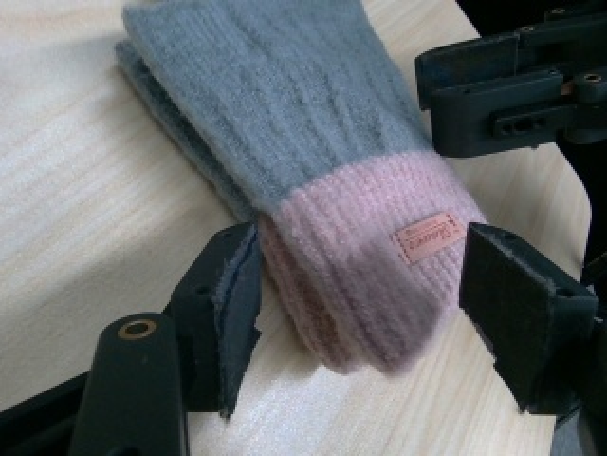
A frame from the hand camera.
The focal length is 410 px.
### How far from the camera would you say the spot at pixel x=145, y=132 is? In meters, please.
0.124 m

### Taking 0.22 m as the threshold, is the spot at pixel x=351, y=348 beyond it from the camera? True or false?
false

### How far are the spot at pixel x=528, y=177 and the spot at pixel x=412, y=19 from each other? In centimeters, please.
11.9 cm

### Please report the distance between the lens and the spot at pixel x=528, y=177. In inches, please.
9.9 in

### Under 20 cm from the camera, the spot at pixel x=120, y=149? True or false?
true

